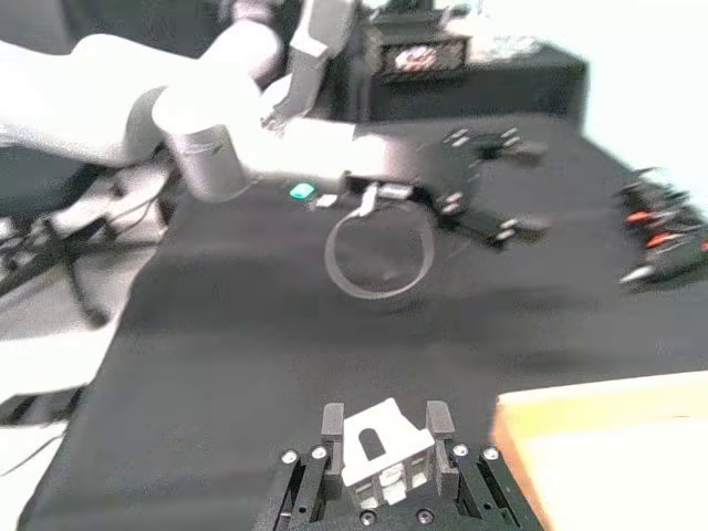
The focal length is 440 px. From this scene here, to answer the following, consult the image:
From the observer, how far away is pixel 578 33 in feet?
3.663

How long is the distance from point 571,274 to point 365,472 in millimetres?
322

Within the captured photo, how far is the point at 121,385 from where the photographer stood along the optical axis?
0.319 metres

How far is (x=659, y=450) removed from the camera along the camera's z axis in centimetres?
26.3

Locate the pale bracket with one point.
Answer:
[382, 448]

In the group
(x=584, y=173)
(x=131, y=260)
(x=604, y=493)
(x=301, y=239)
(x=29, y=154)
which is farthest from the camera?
(x=131, y=260)

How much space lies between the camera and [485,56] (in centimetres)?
110.1

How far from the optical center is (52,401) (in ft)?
3.641

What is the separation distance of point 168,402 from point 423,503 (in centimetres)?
18.4

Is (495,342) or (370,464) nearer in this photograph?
(370,464)

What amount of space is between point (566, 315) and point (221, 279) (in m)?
0.308

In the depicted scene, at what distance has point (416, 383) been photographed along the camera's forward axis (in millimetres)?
312

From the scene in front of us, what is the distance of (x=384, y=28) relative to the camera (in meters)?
1.071

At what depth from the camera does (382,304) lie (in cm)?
37.9

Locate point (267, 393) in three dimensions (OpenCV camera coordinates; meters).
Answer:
(-0.061, 0.090, 0.310)

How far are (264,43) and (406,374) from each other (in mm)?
1341

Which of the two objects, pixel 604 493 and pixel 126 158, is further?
pixel 126 158

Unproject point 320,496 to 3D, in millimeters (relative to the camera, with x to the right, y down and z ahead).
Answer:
(-11, 78, 148)
